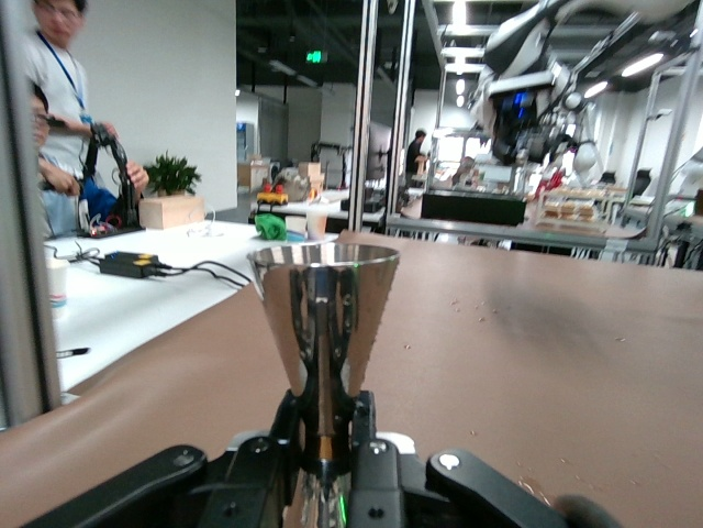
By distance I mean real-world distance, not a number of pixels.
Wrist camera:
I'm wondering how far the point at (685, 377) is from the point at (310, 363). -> about 66.8 centimetres
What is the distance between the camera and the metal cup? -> about 10.9 centimetres
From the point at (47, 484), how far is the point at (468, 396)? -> about 40.9 centimetres
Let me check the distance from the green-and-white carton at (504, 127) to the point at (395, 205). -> no green-and-white carton in this image
